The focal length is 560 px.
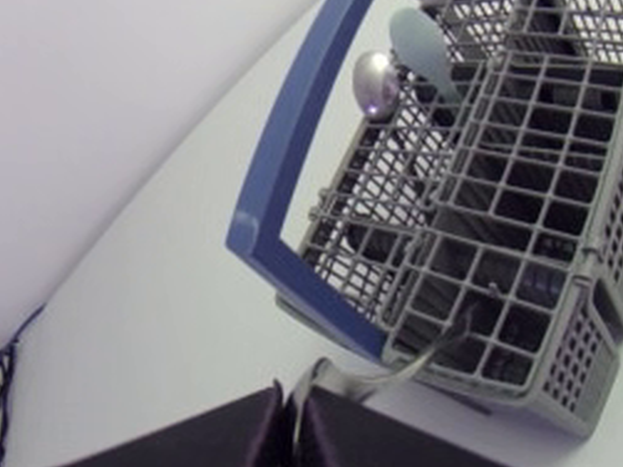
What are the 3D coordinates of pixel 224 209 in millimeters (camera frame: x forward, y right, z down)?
(580, -90, -25)

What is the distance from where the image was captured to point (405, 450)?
6.5 centimetres

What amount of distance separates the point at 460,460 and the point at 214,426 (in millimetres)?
34

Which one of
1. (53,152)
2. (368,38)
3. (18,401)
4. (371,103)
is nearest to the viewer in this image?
(371,103)

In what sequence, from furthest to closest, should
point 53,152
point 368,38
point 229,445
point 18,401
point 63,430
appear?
point 18,401 > point 53,152 > point 63,430 > point 368,38 > point 229,445

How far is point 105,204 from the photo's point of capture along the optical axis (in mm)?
738

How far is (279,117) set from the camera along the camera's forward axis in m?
0.183

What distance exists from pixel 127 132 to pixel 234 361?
1.207ft

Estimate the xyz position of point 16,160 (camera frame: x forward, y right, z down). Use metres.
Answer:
(0.646, -0.376, -0.096)

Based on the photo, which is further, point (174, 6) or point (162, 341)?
point (174, 6)

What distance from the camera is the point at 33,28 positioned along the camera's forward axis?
0.562m

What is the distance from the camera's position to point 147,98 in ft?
2.204

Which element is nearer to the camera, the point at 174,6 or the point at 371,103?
the point at 371,103

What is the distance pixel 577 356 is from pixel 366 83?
0.576 feet

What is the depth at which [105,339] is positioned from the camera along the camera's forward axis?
0.624m

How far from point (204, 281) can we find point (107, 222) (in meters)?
0.285

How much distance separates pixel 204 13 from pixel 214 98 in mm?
116

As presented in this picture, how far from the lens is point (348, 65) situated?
554 mm

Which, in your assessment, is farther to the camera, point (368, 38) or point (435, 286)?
point (368, 38)

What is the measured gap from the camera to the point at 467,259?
235mm

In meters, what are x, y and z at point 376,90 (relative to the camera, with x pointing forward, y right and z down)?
(0.294, 0.035, -0.077)

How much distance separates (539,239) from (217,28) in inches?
21.59

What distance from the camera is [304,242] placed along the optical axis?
0.289m
